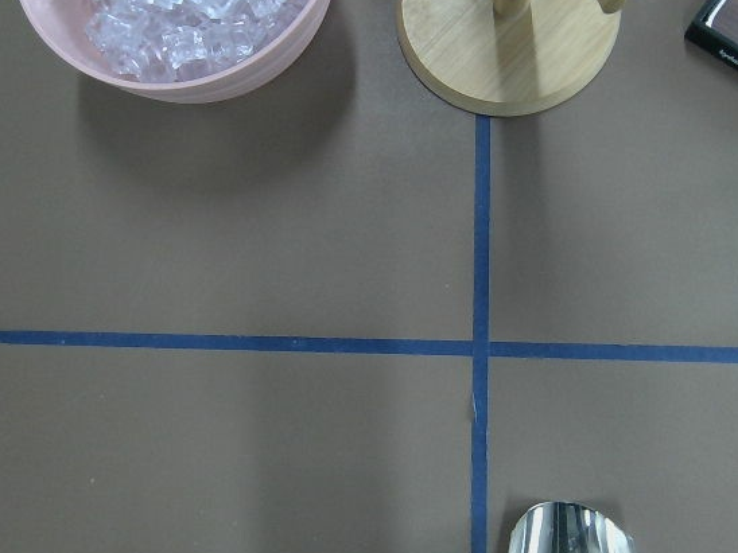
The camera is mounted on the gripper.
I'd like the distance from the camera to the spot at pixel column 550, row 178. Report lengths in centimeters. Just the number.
41.9
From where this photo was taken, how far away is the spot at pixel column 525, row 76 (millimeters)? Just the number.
417
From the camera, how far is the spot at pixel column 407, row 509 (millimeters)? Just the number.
401
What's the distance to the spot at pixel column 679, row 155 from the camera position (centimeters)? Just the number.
41.2
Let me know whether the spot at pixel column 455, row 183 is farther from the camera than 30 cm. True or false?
true
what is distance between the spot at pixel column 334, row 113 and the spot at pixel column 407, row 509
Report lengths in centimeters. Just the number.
27.2
